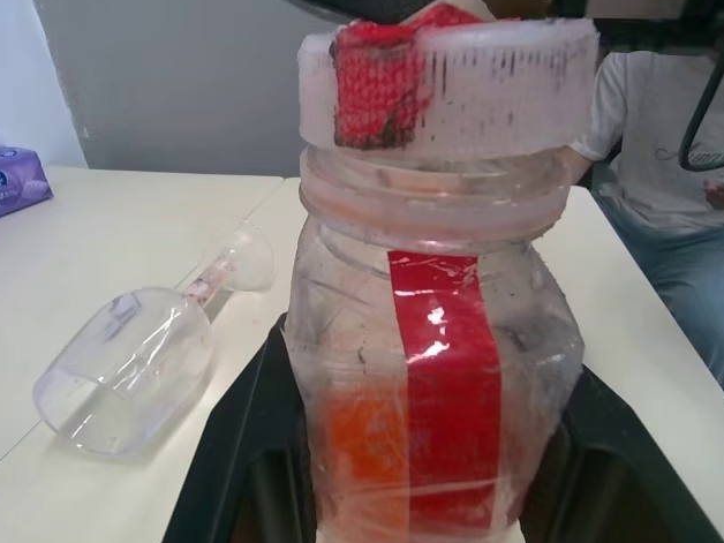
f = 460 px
Operator: how far away is the drink at (370,450) from the camera in this shot
Use millimetres.
Robot: Roughly 61mm.
Operator: Who's farther from the camera here, point (390,507) or point (96,376)?
Robot: My answer is point (96,376).
Operator: Let me know the depth of point (226,424). Use millimetres.
Robot: It's 61mm away.
